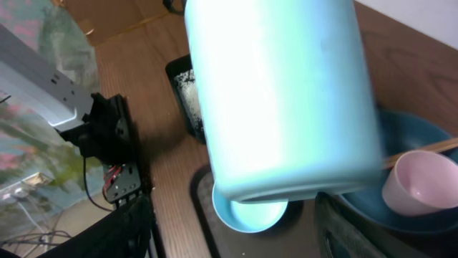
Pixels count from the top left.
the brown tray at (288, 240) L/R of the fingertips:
Right.
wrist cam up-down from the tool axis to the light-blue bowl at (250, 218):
Down 22.4 cm.
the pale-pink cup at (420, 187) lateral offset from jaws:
Right 26.5 cm.
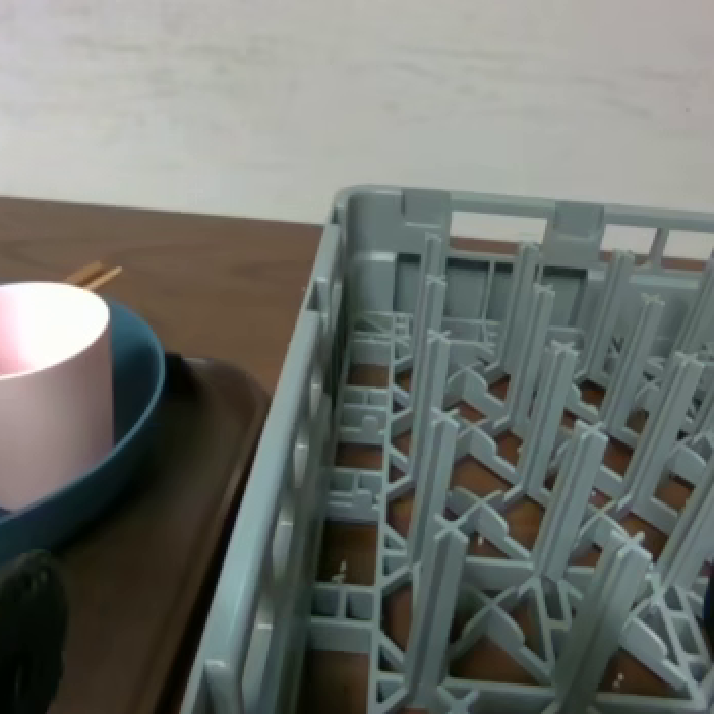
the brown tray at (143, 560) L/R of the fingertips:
Left.
